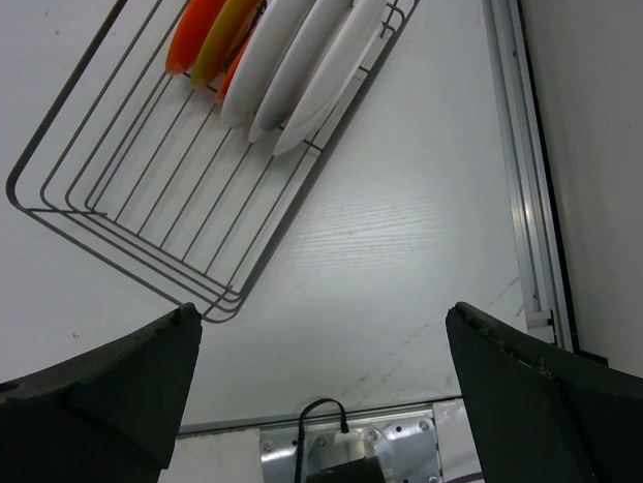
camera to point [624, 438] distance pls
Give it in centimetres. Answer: 6.0
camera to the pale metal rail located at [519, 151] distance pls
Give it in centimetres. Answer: 49.5
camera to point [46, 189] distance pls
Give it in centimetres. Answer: 48.4
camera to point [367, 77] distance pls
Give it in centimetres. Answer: 48.6
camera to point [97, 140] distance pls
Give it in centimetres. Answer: 48.7
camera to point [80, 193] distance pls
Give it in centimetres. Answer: 48.3
